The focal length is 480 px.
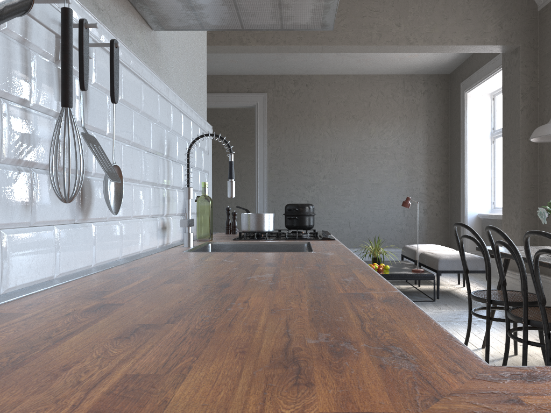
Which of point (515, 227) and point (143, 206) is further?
point (515, 227)

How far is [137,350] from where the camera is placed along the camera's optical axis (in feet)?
1.77

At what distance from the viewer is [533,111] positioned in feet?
17.0

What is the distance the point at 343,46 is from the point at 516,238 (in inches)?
112

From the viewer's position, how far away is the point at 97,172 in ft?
4.16

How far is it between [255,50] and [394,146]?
3.67 meters

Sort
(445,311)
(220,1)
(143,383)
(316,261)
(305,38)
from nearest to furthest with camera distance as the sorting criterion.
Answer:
(143,383)
(316,261)
(220,1)
(445,311)
(305,38)

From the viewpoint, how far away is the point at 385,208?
27.0ft

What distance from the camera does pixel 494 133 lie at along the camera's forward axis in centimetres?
726

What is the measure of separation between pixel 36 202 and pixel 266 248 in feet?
4.17

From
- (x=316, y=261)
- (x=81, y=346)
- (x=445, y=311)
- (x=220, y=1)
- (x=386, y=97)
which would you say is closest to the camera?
(x=81, y=346)

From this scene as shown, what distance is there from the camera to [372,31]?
5192 mm

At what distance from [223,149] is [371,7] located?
19.7 ft

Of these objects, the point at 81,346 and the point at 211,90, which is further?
the point at 211,90

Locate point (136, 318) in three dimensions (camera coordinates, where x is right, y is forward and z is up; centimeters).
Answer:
(-23, 69, -16)

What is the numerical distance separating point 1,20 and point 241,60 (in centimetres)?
705

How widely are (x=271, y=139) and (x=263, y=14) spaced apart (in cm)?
654

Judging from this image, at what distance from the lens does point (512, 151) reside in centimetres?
538

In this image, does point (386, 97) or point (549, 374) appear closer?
point (549, 374)

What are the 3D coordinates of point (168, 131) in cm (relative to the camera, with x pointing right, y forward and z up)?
(-53, 196, 31)

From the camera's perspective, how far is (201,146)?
2637 mm

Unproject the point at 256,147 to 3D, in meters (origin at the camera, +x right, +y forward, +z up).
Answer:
(-0.68, 8.22, 1.02)

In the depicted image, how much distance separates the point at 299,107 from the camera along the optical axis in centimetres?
824
